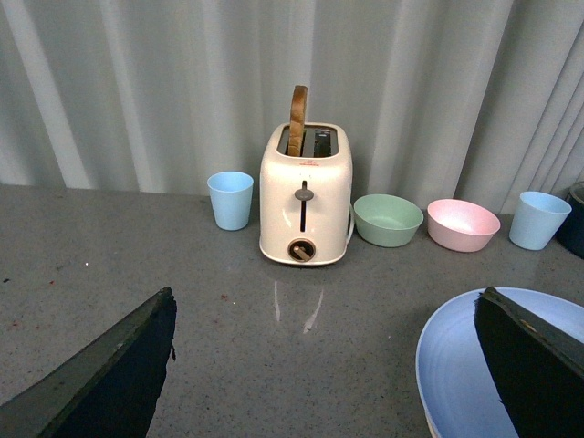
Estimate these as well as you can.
What distance is the spot at (97, 178) from the camera at? Answer in cm. Return JSON.
Answer:
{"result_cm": 76.2}
depth from camera for the spot at (124, 36)
Answer in cm. Return JSON.
Answer:
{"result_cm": 58.2}
Would you say the spot at (218, 210) or the spot at (280, 347) is farther from the camera? Return JSON.
Answer:
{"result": "spot at (218, 210)"}
depth of the spot at (102, 308)
Answer in cm. Return JSON.
Answer:
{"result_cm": 47.5}
i need the depth for the spot at (132, 226)
Answer in cm. Return JSON.
Answer:
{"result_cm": 64.4}
I'd like the distance from the camera to the spot at (148, 224). Answer in cm. Return JSON.
Answer:
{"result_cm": 65.1}
